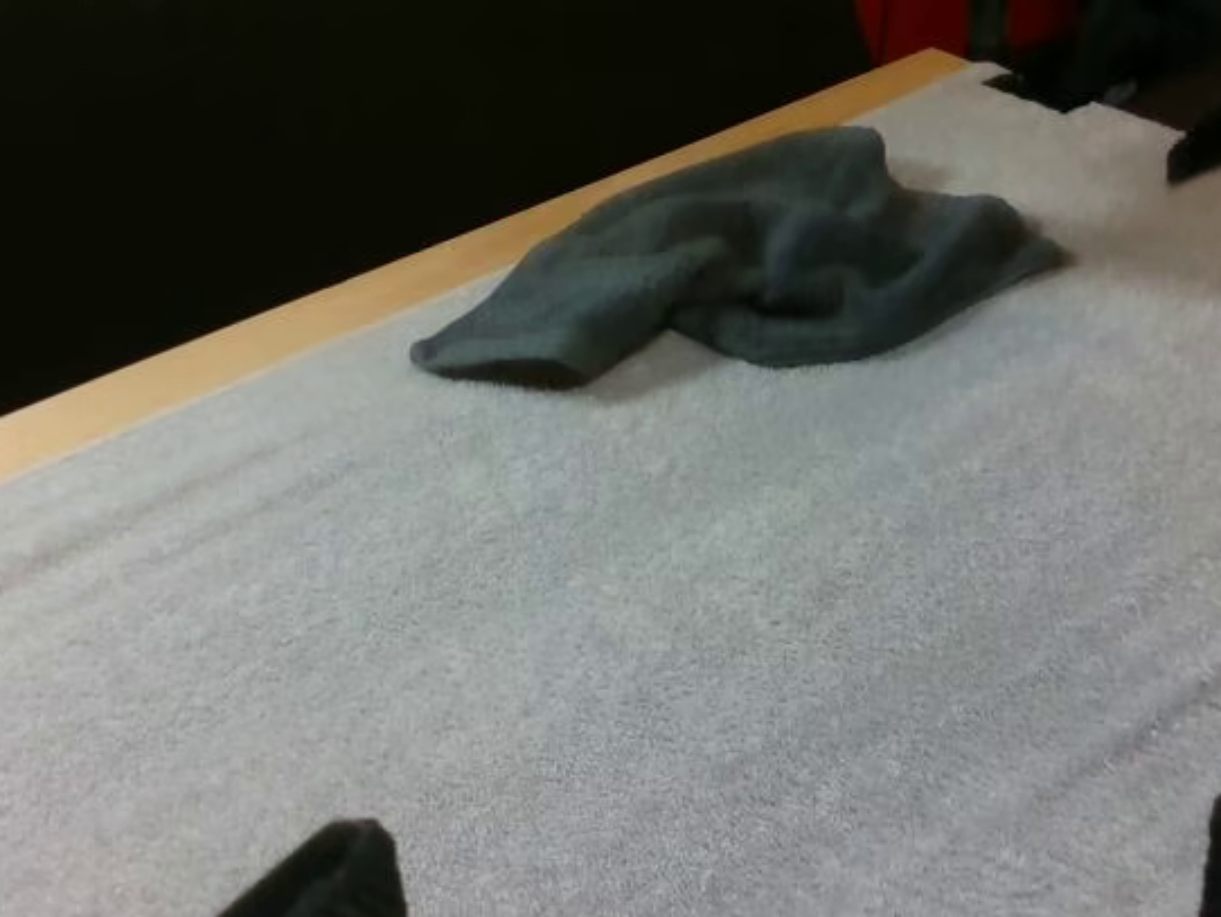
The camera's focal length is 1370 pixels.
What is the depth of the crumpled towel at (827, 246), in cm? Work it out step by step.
Real size ≈ 27.3 cm
Edge pixels: (486, 299), (1020, 217)
Apparent size = √((1020 − 486)² + (299 − 217)²) = 540 px
Depth = focal length × real size ÷ apparent size = 1370 × 27.3 ÷ 540 = 69.3 cm
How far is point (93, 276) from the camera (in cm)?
79.8
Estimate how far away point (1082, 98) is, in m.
0.848
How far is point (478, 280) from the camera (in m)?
0.732
